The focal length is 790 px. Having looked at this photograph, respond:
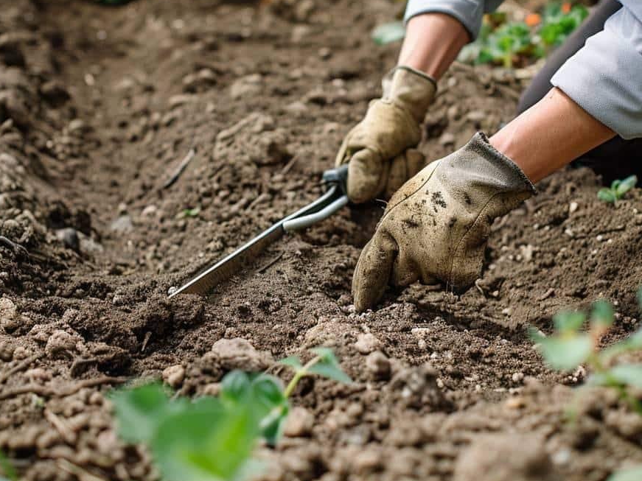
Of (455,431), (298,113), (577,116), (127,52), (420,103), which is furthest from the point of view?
(127,52)

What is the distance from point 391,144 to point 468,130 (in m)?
0.41

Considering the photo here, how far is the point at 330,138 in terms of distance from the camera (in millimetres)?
2424

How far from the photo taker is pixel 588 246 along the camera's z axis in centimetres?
199

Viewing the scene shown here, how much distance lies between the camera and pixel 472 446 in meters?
0.97

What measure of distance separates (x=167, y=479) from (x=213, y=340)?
0.76 meters

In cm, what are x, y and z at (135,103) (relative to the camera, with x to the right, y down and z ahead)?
(-69, -51, 294)

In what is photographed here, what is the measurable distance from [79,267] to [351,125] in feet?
3.27

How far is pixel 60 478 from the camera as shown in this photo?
1068 millimetres

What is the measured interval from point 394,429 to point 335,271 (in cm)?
76

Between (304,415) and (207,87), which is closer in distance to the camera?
(304,415)

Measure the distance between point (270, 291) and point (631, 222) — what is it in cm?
95

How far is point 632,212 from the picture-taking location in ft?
6.65

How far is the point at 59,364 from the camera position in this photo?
144 cm

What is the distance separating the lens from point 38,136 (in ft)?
8.58

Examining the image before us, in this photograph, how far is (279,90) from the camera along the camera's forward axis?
108 inches

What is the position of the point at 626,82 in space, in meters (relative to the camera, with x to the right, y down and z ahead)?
(0.60, -0.31, 1.53)

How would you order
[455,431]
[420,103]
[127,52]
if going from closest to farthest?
[455,431], [420,103], [127,52]

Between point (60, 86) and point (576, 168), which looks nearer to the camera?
point (576, 168)

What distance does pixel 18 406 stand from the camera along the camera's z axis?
125cm

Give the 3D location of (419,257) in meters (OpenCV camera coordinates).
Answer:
(0.22, 0.04, 1.73)

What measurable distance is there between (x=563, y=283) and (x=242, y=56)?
1.69 meters
